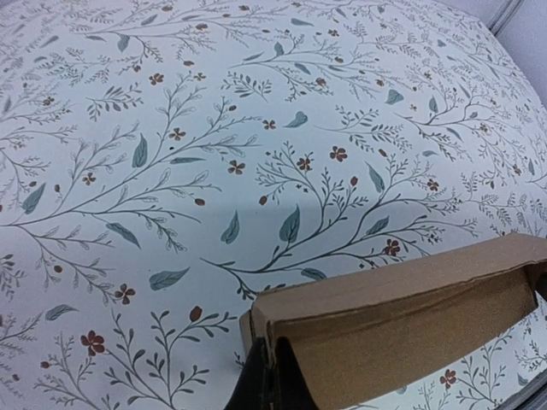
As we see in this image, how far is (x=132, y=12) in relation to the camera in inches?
12.41

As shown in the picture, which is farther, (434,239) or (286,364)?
(434,239)

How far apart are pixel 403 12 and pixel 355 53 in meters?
0.22

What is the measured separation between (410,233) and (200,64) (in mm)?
269

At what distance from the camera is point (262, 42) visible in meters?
0.31

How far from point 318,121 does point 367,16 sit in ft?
0.86

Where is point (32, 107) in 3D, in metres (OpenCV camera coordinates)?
(-0.264, -0.104, 0.236)

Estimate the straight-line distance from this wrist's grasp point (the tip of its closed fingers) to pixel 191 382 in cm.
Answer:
11.8

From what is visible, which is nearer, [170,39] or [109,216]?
[109,216]

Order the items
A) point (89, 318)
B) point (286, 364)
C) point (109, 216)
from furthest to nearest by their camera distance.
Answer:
point (109, 216) > point (89, 318) > point (286, 364)

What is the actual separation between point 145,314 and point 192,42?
0.947 ft

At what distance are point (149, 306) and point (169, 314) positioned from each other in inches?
0.64

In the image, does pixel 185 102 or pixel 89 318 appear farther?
pixel 185 102

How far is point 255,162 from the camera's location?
0.795ft

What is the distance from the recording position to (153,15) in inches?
12.36

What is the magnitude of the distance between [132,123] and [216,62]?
0.11 meters

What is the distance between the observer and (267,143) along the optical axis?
0.826ft

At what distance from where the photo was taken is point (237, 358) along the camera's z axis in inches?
7.05

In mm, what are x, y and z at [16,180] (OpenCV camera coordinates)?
(-241, -19, 203)

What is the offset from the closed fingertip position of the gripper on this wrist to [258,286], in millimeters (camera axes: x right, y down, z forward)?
(-9, 9, 110)

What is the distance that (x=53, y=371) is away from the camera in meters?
0.15

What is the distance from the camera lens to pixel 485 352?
0.20 meters

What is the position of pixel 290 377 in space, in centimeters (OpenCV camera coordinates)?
(0.5, 4.6, 6.6)

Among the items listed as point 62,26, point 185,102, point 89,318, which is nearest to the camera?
point 89,318

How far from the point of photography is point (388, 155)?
26.7cm

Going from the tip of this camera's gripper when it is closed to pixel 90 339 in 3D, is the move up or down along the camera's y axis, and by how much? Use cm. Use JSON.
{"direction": "down", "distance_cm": 4.8}

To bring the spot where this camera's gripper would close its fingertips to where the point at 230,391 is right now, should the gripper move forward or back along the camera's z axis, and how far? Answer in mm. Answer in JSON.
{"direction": "back", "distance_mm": 24}
